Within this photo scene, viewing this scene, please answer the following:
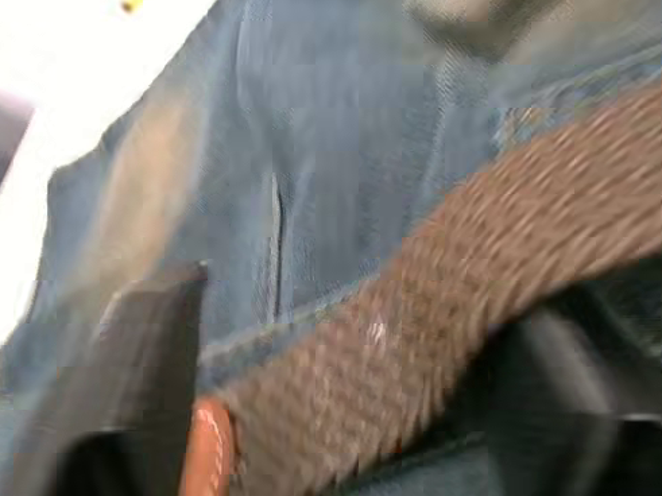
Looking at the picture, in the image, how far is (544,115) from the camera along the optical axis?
0.370 feet

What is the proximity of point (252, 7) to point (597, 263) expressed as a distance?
27.7 cm

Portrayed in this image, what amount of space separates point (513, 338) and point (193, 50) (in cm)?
34.6

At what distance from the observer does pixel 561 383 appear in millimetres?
61

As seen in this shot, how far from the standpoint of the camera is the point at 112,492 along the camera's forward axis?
0.06 meters

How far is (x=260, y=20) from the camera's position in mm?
265

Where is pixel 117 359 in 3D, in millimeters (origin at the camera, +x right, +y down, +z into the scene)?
(-27, 14, 65)

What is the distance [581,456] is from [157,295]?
2.33 inches

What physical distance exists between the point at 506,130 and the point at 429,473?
0.244ft

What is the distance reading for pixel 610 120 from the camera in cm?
7.8

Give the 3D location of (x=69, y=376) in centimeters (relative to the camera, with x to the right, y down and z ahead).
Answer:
(-3.2, 1.6, 6.4)

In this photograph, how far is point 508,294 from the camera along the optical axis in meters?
0.07

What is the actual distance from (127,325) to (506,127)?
90 millimetres

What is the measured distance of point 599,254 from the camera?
66mm

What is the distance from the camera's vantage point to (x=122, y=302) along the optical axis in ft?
0.25

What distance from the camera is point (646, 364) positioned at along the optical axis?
0.06 metres

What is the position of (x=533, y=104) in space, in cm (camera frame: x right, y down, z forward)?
(4.4, -3.1, 11.6)
